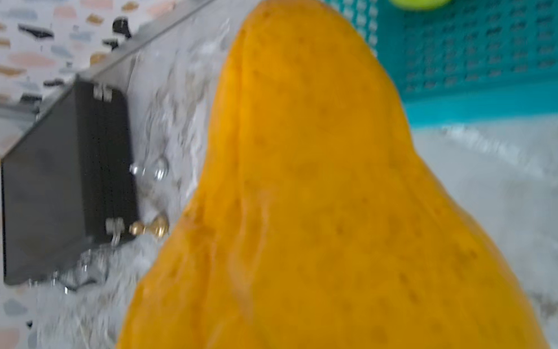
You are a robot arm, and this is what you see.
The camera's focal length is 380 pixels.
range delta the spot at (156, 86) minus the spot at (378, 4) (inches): 9.4
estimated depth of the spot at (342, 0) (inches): 10.5
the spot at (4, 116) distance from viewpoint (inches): 31.9
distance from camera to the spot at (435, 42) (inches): 10.4
